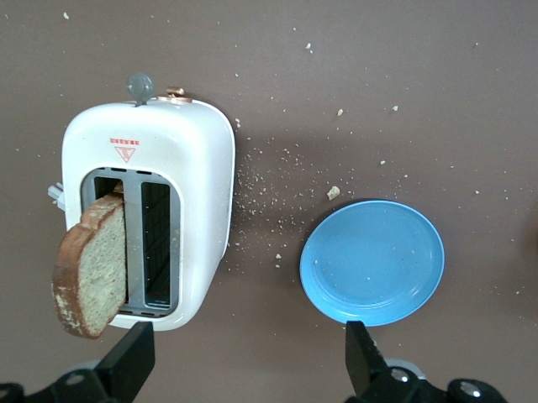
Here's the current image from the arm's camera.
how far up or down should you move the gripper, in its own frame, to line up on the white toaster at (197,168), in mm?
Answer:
83 millimeters up
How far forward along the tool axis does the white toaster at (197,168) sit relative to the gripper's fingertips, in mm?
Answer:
120 millimeters
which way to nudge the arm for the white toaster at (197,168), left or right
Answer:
Left
